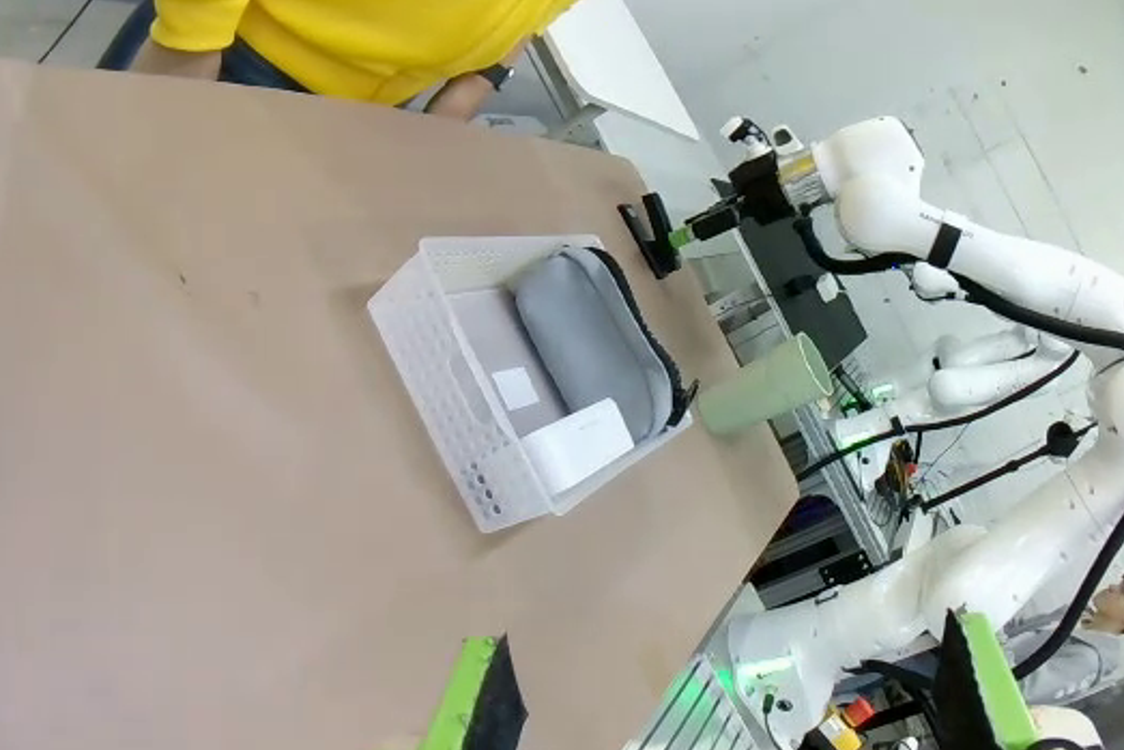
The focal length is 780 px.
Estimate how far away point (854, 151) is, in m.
0.899
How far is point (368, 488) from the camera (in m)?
0.480
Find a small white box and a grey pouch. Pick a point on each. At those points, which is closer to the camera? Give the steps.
Small white box: pixel (589, 439), depth ≈ 59.5 cm
Grey pouch: pixel (598, 351), depth ≈ 70.1 cm
Compare the depths: 59.5 < 70.1
Answer: small white box
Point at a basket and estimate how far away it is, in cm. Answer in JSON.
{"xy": [445, 319], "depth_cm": 51.0}
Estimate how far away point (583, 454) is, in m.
0.580
